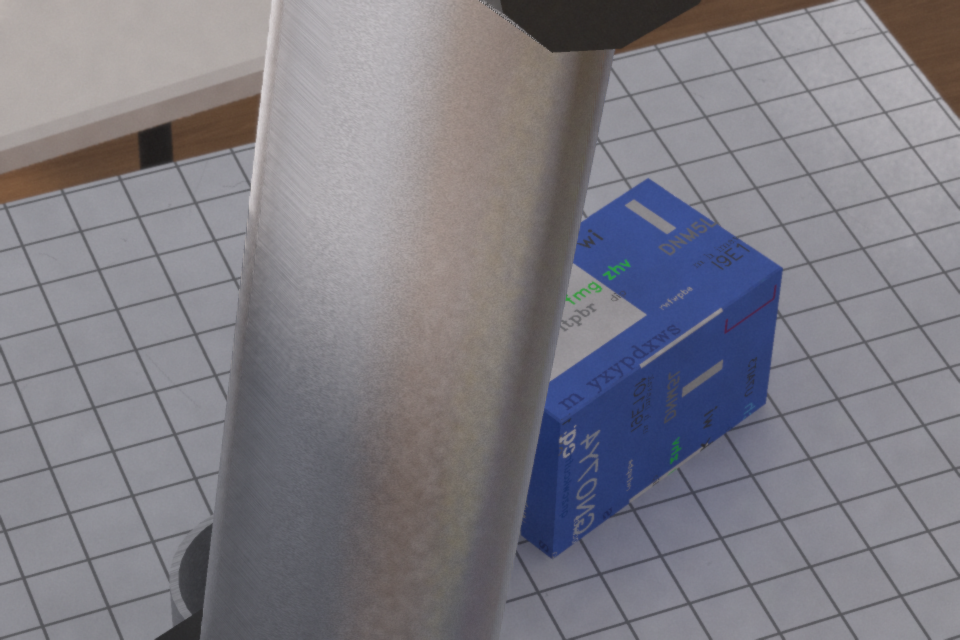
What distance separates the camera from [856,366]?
1229 millimetres

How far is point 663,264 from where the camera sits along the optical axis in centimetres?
115.9

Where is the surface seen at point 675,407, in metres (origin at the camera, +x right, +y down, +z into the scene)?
(0.075, 0.033, 1.156)

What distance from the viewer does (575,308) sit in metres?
1.14

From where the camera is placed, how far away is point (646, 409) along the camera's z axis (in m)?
1.14

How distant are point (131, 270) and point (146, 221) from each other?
31mm

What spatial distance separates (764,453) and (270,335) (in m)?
0.47

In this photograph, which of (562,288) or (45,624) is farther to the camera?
(45,624)

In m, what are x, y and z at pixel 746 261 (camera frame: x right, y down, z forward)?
(0.102, -0.022, 1.161)

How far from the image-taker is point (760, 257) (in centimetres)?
116.3

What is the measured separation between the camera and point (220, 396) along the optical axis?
1209 millimetres

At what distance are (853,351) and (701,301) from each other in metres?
0.12

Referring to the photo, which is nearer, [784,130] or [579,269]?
[579,269]

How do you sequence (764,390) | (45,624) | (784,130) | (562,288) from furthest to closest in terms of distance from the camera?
(784,130), (764,390), (45,624), (562,288)

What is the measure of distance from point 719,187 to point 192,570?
36.1 centimetres

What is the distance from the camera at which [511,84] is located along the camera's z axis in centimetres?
69.7

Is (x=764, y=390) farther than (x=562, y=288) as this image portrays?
Yes

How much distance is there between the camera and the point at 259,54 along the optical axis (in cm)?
192.6

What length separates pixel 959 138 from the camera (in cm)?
133.4

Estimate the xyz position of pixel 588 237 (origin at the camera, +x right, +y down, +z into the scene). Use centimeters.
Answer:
(4.2, -3.2, 116.9)

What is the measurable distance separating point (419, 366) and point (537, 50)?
94 millimetres

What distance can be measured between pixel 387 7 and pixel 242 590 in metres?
0.20

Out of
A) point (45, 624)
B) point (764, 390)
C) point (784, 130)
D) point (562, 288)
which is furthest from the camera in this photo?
point (784, 130)
